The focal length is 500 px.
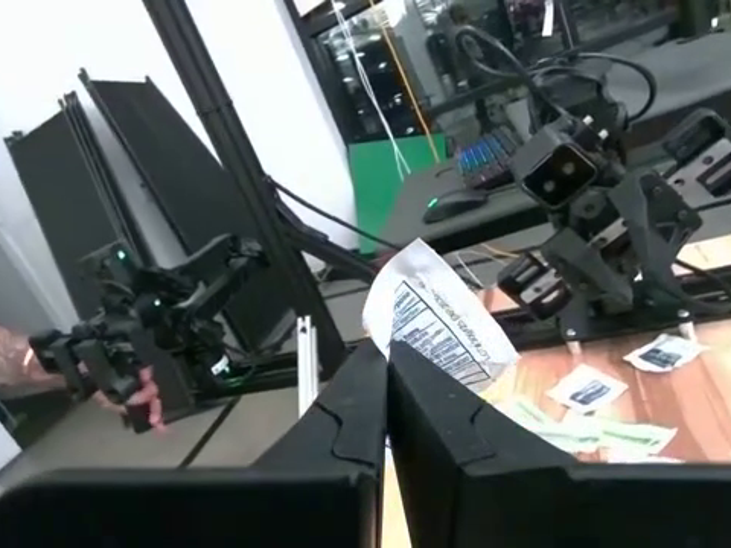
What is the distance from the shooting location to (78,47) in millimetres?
2809

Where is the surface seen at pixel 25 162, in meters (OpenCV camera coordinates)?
(-2.040, -0.671, 2.839)

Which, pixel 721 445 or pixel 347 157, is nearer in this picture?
pixel 721 445

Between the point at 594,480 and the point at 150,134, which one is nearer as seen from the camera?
the point at 594,480

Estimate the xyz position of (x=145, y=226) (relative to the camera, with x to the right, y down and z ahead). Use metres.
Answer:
(-1.287, -0.280, 2.820)

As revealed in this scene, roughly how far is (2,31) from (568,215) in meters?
3.58

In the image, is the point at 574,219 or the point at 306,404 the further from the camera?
the point at 306,404

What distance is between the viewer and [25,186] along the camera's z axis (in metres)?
2.87

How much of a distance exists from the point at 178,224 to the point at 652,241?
2.78 m

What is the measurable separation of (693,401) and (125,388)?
2.033 ft

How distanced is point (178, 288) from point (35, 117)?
2.95 meters

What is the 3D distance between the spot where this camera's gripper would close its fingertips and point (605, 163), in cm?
34.3

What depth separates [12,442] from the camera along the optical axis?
10.368ft

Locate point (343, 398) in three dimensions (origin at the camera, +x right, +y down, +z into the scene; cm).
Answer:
(-0.4, 1.9, 7.6)

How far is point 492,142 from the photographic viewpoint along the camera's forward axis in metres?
1.01

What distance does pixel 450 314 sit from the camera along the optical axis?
11.2 centimetres

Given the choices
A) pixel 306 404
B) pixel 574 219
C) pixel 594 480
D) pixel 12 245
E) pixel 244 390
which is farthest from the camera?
pixel 12 245

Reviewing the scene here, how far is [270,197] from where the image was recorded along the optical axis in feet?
2.00

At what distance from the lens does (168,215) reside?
277.3 cm

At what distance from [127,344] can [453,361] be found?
0.65 m

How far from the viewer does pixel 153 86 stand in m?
3.02

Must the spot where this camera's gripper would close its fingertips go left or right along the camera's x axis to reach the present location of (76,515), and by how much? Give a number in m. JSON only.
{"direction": "left", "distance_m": 0.026}

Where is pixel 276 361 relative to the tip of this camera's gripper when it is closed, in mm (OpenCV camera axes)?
(-153, 126, 704)

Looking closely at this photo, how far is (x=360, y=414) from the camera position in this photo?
71 mm

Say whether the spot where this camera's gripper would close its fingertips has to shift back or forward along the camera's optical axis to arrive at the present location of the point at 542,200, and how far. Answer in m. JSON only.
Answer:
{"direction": "forward", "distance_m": 0.287}

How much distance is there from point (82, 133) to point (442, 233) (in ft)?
8.48

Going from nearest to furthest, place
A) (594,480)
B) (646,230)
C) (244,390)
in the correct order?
(594,480)
(646,230)
(244,390)
